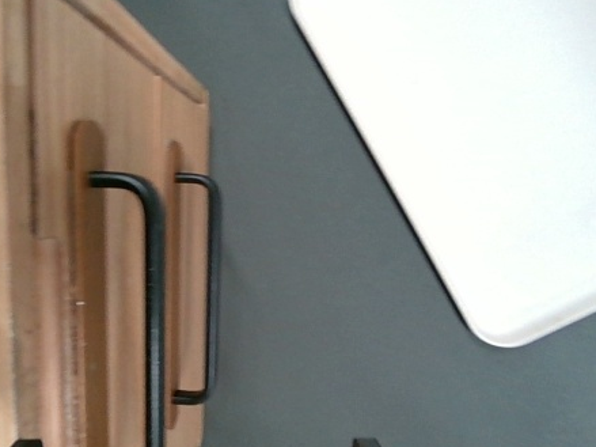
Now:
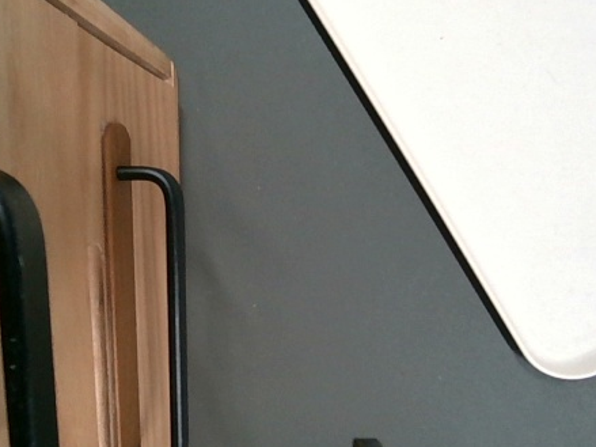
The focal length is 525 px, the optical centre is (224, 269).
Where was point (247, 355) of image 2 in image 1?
[255, 324]
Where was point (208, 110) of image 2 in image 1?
[231, 129]
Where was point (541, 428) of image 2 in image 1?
[482, 386]
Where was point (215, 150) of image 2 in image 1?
[235, 160]
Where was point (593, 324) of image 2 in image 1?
[523, 305]
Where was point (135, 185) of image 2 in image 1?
[183, 187]
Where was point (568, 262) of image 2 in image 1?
[505, 257]
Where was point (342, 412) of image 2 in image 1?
[329, 372]
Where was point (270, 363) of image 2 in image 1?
[273, 331]
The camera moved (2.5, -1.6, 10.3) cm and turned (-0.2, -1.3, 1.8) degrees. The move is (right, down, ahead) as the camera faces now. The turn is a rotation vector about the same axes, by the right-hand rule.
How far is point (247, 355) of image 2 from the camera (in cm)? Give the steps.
In image 1: (255, 324)
Lens distortion: small
Corrected for the turn = (255, 324) rotated by (0.2, 1.3, -1.8) degrees = (269, 321)
Disparity in y = 321 - 355 = -34 px
Pixels from centre = 321 - 269 = 52 px
Depth = (focal length * move down - pixels from centre * move ahead) / disparity = (525 * (-1.6) - 52 * 10.3) / (-34) = (-840 - 535.6) / (-34) = -1375.6 / (-34) = 40.5 cm
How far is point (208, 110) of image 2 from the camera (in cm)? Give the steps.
In image 1: (231, 129)
Lens distortion: small
Corrected for the turn = (231, 129) rotated by (0.2, 1.3, -1.8) degrees = (238, 127)
Disparity in x = 238 - 208 = 30 px
Pixels from centre = 238 - 224 = 14 px
Depth = (focal length * move right - pixels from centre * move ahead) / disparity = (525 * 2.5 - 14 * 10.3) / 30 = (1312.5 - 144.2) / 30 = 1168.3 / 30 = 38.9 cm
